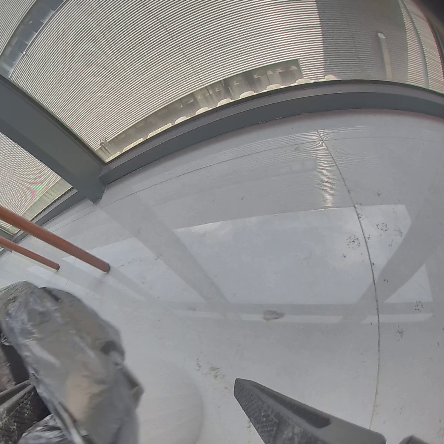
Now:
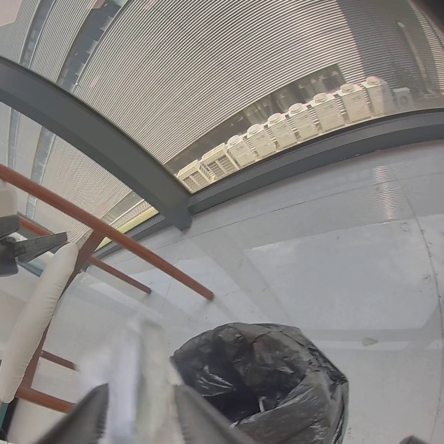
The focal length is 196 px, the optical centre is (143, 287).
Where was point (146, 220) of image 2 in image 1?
[62, 194]
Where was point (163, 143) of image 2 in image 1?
[74, 109]
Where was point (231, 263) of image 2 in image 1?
[132, 232]
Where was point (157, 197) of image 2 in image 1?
[67, 168]
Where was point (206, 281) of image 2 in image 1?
[107, 253]
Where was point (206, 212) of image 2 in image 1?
[119, 181]
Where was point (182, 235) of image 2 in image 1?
[93, 207]
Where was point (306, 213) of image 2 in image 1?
[212, 176]
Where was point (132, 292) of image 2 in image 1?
[45, 267]
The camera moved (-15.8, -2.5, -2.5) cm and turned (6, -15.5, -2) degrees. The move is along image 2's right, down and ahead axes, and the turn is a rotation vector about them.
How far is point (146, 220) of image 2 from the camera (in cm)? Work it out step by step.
In image 1: (62, 194)
Lens distortion: too large to triangulate
Depth ~ 119.6 cm
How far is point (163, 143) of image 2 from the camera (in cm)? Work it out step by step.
In image 1: (74, 109)
Lens distortion: too large to triangulate
Depth ~ 72.3 cm
